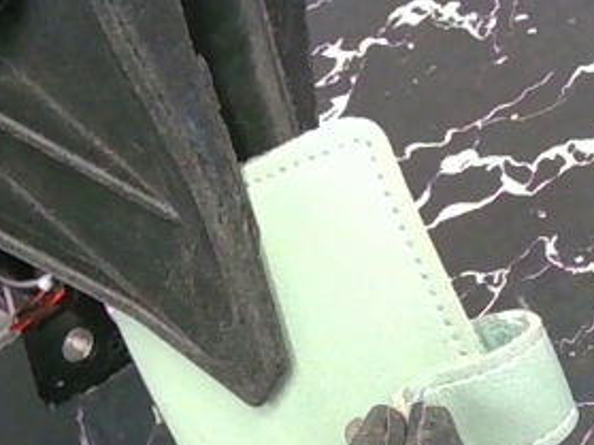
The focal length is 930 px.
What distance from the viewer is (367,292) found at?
155 millimetres

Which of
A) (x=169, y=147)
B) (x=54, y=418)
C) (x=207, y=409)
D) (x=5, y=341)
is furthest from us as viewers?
(x=5, y=341)

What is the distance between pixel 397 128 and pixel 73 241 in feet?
1.188

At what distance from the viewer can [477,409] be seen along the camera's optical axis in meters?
0.149

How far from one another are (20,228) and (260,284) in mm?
46

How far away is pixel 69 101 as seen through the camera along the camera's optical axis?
6.59 inches

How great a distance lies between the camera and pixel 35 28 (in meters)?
0.166

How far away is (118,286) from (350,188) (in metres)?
0.050

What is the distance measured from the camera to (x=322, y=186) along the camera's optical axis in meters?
0.154

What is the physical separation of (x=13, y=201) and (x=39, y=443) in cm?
39.8

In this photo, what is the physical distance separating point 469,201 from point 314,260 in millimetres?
337

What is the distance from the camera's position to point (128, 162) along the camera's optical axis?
16.5cm

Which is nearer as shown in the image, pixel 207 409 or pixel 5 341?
pixel 207 409

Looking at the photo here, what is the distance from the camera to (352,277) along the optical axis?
15.6 cm

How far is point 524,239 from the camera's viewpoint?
460 millimetres

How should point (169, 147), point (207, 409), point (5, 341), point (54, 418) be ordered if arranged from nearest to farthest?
1. point (169, 147)
2. point (207, 409)
3. point (54, 418)
4. point (5, 341)

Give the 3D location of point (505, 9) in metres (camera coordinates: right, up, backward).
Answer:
(0.119, 0.120, -0.523)

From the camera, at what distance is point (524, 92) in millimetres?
495

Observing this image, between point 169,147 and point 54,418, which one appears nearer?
point 169,147

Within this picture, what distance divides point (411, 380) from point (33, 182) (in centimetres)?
7.8

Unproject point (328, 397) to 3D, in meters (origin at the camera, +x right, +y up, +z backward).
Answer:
(0.006, -0.031, -0.165)

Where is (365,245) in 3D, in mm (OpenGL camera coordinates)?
(12, -4, -153)

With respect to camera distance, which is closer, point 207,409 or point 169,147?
point 169,147
